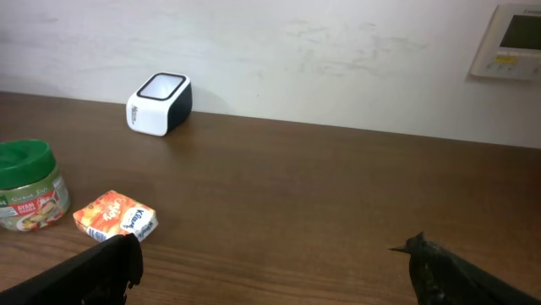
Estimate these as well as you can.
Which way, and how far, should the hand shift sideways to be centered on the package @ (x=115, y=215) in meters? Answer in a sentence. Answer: The lateral move that lines the hand up with the package @ (x=115, y=215) is 0.168 metres left.
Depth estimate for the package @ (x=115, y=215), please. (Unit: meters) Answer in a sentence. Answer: The package @ (x=115, y=215) lies at roughly 0.298 metres from the camera.
